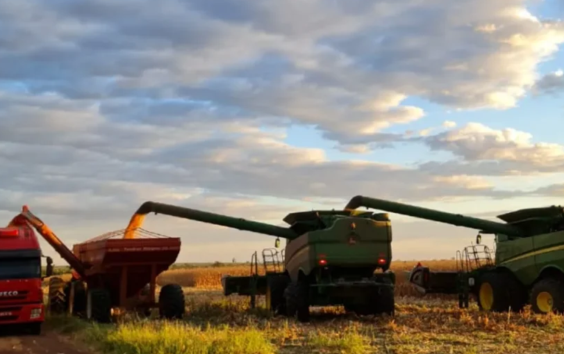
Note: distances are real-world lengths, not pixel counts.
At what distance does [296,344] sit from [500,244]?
9946mm

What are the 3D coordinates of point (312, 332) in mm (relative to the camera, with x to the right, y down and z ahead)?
(682, 3479, 15435)

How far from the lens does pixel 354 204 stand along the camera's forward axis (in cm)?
2323

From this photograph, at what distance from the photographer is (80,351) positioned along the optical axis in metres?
14.6

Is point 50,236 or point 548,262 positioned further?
point 50,236

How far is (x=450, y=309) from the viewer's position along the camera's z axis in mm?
21346

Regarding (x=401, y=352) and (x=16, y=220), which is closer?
(x=401, y=352)

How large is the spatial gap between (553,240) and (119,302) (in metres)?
12.7

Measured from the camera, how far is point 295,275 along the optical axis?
2068 cm

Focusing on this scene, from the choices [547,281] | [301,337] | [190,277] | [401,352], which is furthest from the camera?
[190,277]

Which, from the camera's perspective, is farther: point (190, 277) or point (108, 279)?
point (190, 277)

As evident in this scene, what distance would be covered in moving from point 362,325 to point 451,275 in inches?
255

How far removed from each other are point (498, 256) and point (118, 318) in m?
11.6

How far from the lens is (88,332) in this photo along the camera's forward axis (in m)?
16.6

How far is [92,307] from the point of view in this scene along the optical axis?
19900mm

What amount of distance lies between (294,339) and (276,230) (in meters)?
8.30

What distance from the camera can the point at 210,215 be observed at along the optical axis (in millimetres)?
23570

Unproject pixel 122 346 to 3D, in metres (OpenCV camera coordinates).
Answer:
(-3.02, 3.21, 13.11)

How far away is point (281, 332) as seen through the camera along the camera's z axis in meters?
14.8

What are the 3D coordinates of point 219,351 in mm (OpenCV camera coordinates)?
(-1036, 2880, 11396)

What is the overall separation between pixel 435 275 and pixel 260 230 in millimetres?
6051

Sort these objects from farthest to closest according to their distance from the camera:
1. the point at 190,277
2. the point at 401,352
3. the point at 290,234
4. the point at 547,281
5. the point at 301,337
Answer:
the point at 190,277, the point at 290,234, the point at 547,281, the point at 301,337, the point at 401,352

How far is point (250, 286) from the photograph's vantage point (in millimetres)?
22827
